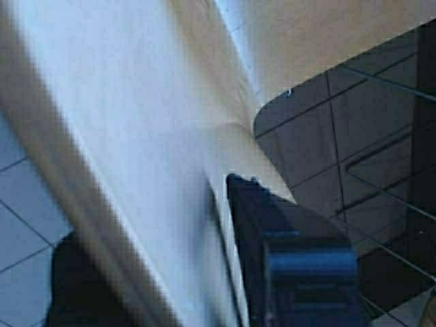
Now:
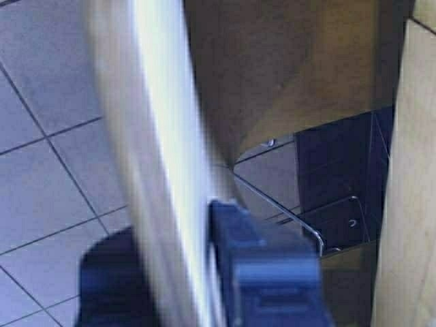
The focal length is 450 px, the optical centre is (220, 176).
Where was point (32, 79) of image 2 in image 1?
out of view
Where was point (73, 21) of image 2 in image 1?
out of view
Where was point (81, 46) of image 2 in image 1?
out of view
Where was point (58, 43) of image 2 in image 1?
out of view
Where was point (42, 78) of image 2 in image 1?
out of view
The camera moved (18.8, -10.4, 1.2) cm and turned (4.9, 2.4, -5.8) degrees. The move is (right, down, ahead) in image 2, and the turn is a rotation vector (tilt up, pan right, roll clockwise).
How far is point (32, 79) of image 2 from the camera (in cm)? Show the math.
Match in image 1: out of view, so can't triangulate
Estimated depth: about 79.4 cm
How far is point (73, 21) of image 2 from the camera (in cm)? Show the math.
Match in image 1: out of view, so can't triangulate
Estimated depth: about 75.6 cm
